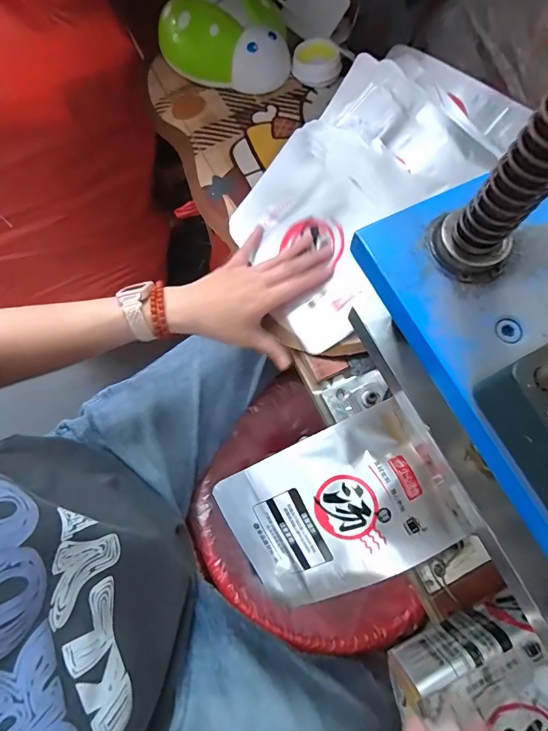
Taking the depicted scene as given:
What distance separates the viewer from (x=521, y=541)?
0.697 feet

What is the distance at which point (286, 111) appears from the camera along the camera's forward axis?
0.49m

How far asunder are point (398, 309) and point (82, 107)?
659 millimetres

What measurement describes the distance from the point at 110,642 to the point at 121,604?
0.03m

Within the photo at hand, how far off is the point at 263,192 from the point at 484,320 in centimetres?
32.5

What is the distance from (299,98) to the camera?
0.49 meters

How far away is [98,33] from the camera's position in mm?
520

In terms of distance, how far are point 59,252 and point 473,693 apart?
978 mm

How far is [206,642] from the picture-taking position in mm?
441

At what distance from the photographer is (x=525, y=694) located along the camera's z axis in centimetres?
29.9

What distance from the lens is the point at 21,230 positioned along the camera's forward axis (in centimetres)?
76.5

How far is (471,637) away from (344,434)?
0.17m

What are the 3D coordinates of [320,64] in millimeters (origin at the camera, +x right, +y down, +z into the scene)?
(58, -373, 486)

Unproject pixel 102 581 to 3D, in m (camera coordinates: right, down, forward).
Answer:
(-0.126, 0.158, 0.288)

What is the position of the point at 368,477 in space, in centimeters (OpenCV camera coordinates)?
(7.5, 8.8, 31.0)

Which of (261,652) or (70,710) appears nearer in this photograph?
(70,710)

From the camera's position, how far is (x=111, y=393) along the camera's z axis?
1.666 ft

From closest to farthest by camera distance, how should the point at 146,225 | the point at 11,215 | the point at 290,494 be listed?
the point at 290,494 → the point at 11,215 → the point at 146,225

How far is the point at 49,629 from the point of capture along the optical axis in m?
0.24

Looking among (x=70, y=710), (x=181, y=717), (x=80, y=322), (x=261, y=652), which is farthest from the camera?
(x=261, y=652)

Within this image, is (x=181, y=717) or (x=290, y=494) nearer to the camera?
(x=290, y=494)

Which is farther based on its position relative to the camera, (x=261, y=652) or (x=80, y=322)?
(x=261, y=652)

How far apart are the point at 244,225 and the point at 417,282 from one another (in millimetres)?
306
